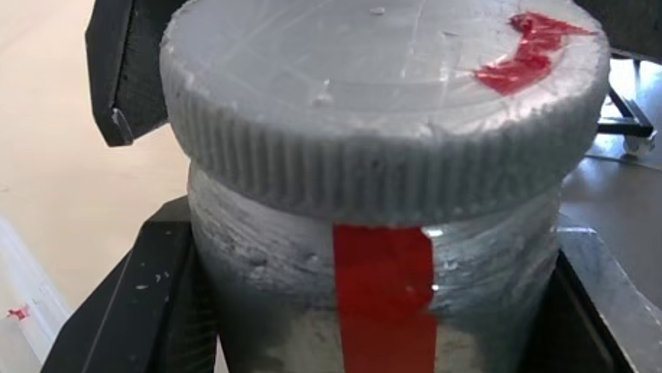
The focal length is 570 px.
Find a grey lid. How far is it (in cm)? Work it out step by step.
Location: (327, 93)
Opposite edges: (165, 90), (606, 90)
Size in the image = 606 - 165 = 441 px
Physical size ≈ 4.6 cm
Distance = focal length · physical size / size in the image = 570 · 4.6 / 441 = 5.9 cm
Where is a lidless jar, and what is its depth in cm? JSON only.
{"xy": [349, 233], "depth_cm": 5.6}
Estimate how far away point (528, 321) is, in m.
0.07
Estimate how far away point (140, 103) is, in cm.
9.2
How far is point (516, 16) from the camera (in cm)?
6.6
